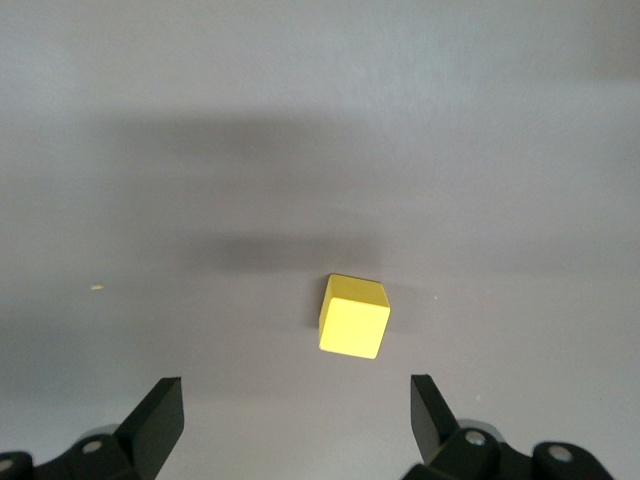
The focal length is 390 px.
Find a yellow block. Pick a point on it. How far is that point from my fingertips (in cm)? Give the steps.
Where the fingertips would meet: at (297, 382), depth ≈ 16.4 cm
Yellow block: at (354, 315), depth ≈ 31.3 cm
Forward = object depth - fingertip depth = 31.3 - 16.4 = 14.9 cm
Right of the fingertips ≈ 3.7 cm
Down from the fingertips ≈ 0.0 cm
Distance = √(forward² + right² + down²) = √(14.9² + 3.7² + 0.0²) = 15.4 cm
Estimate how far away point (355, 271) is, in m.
0.353
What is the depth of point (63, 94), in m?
0.300
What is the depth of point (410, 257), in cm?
34.8
